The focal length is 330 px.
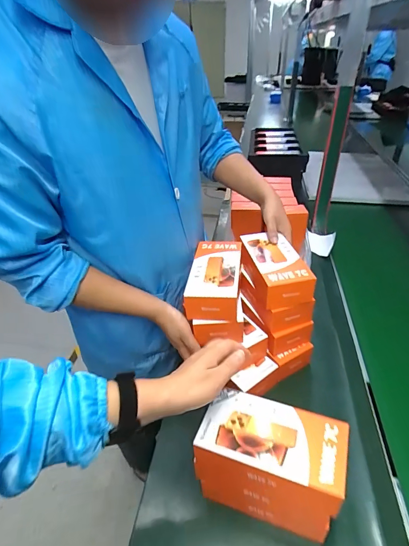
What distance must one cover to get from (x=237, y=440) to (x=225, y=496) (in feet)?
0.439

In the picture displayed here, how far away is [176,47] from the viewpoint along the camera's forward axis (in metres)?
0.606

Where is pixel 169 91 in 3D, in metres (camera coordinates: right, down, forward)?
(-0.056, -0.298, 0.558)

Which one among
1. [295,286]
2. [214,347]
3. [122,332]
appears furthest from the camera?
[122,332]

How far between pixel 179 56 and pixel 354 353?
69.5 cm

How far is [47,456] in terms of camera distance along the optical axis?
0.321 m

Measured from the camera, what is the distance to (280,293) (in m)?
0.586

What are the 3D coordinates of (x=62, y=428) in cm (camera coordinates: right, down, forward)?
(-13.9, 15.2, 32.5)

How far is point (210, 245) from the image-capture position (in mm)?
695

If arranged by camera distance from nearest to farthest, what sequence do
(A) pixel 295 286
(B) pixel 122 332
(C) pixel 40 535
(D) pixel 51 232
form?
1. (D) pixel 51 232
2. (A) pixel 295 286
3. (B) pixel 122 332
4. (C) pixel 40 535

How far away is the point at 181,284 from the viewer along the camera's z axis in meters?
0.681

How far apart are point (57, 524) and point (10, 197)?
1169 millimetres

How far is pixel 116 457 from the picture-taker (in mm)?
1226

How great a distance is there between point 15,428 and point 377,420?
617mm

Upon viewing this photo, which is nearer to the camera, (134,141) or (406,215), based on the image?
(134,141)

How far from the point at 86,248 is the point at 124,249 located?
62 millimetres

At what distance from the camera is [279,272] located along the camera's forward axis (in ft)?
1.995

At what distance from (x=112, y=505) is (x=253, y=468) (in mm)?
1020

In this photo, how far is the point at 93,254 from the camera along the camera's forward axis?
57.4cm

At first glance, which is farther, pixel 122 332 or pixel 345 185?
pixel 345 185

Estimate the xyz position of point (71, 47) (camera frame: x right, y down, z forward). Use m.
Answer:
(-0.181, -0.307, 0.468)

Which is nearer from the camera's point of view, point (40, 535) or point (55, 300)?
point (55, 300)

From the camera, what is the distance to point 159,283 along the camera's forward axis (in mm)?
641
